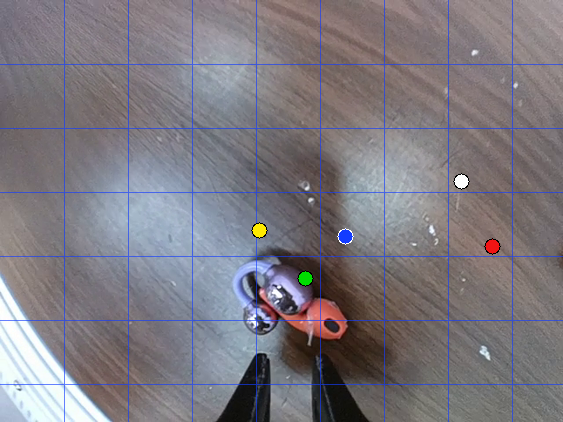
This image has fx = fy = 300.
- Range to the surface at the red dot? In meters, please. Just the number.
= 0.096
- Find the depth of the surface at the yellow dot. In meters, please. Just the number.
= 0.111
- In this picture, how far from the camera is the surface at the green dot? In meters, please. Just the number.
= 0.105
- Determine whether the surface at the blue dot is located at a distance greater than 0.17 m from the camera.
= no
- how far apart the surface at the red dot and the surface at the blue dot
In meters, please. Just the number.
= 0.059
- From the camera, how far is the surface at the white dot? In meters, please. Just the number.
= 0.097
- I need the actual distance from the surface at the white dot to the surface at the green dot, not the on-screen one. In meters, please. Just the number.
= 0.068
